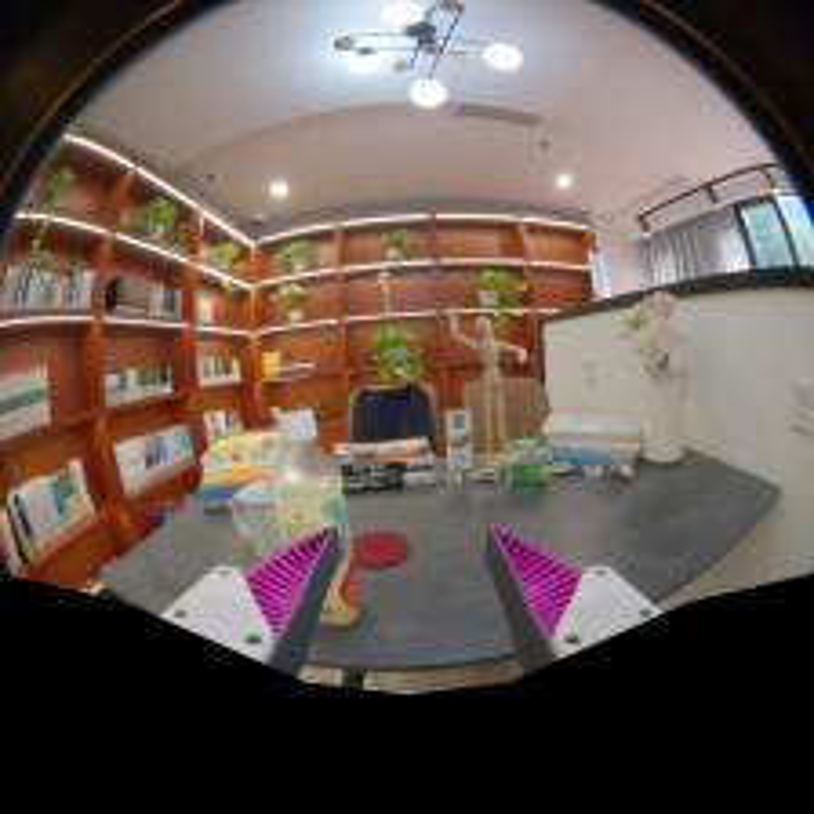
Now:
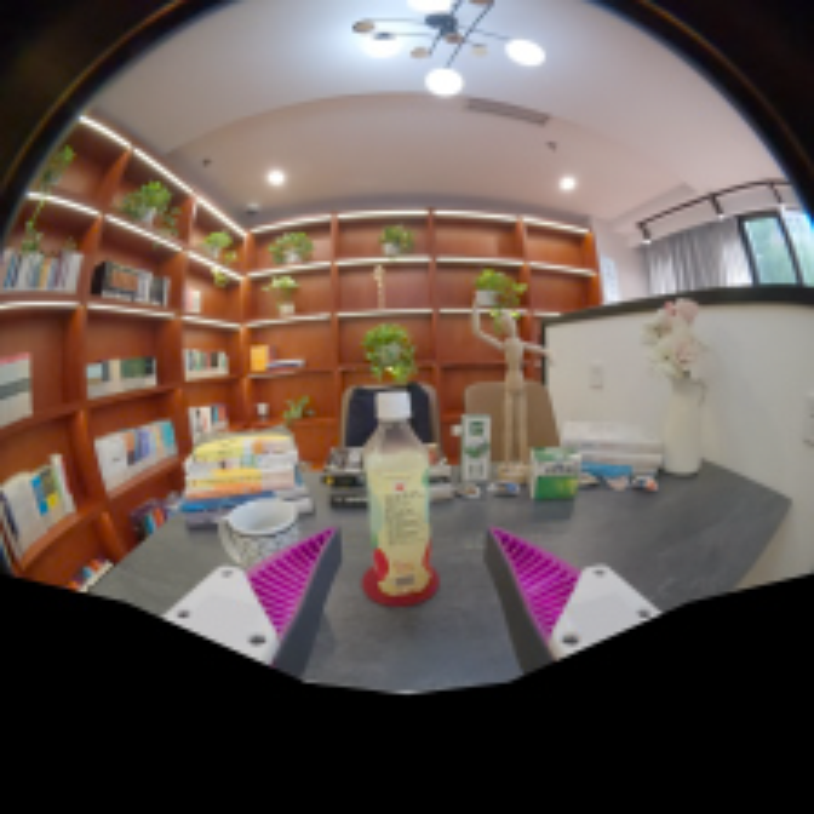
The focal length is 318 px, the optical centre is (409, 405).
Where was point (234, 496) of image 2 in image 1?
[245, 484]
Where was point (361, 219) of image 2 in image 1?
[364, 226]
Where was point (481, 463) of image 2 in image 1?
[463, 453]
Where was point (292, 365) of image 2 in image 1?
[303, 369]
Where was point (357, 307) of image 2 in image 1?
[364, 311]
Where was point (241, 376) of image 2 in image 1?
[254, 381]
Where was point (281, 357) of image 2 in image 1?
[292, 362]
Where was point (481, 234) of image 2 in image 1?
[482, 235]
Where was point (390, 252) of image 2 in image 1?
[394, 257]
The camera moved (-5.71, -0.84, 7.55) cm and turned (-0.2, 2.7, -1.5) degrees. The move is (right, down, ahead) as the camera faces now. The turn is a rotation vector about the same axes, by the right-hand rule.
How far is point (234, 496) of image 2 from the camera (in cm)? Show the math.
Same point in image 1: (245, 484)
Lens distortion: too large to triangulate
Estimated depth ≈ 45.7 cm
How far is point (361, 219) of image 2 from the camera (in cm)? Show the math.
Same point in image 1: (364, 226)
Lens distortion: too large to triangulate
Estimated depth ≈ 235.7 cm
